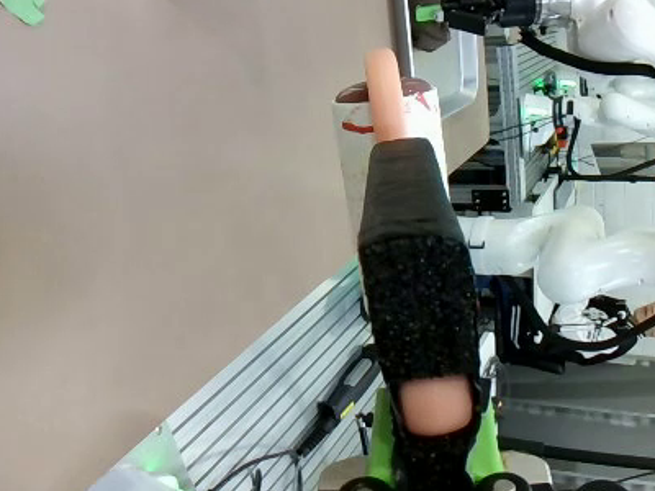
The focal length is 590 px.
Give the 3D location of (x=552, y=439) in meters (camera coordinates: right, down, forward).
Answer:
(1.435, 1.272, 3.520)

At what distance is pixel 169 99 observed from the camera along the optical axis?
0.460m

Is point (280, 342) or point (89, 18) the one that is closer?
point (89, 18)

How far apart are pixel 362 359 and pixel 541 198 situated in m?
1.598

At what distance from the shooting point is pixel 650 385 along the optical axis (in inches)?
146.79

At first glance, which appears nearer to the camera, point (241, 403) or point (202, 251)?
point (202, 251)

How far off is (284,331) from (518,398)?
3505mm

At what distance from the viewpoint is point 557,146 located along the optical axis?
2311mm

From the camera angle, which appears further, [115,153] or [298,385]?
[298,385]

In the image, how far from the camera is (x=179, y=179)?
1.573ft

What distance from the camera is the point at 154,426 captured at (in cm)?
46.8

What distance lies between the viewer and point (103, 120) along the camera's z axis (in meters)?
0.407

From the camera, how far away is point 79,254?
0.399 meters

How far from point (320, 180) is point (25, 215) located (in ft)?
1.194

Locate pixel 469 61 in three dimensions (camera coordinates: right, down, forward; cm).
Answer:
(25.8, -34.1, 103.9)

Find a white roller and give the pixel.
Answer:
(356, 162)

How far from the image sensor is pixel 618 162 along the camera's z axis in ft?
8.872

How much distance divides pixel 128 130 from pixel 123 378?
0.625ft
